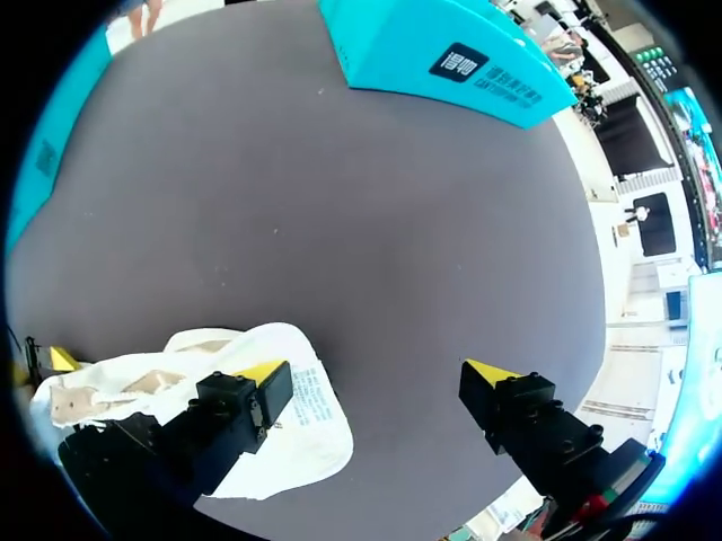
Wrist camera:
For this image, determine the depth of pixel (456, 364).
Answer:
Close to 21.3 cm.
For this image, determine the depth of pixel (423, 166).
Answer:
Close to 21.5 cm.
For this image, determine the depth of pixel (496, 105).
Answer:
Close to 24.8 cm.
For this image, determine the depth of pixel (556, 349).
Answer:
Close to 29.8 cm.
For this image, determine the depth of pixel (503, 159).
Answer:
Close to 27.3 cm.
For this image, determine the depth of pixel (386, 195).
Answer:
Close to 19.7 cm.
